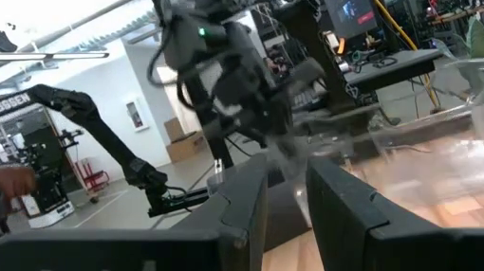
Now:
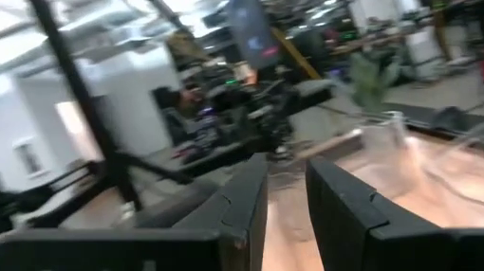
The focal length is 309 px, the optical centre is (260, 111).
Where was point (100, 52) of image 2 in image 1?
hidden
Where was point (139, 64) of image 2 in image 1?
hidden
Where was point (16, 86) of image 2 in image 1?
[126, 51]
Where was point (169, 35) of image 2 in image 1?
hidden
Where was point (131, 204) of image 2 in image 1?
[221, 161]
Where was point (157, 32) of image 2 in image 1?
hidden
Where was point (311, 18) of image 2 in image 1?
out of view
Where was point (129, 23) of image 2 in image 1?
out of view
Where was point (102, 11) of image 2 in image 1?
out of view
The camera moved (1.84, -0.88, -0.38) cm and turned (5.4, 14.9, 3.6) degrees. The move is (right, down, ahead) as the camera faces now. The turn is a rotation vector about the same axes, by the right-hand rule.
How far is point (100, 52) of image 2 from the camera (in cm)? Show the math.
Match in image 1: hidden, so can't triangulate
Estimated depth ≈ 497.7 cm
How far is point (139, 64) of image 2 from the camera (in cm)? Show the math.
Match in image 1: hidden, so can't triangulate
Estimated depth ≈ 504.3 cm
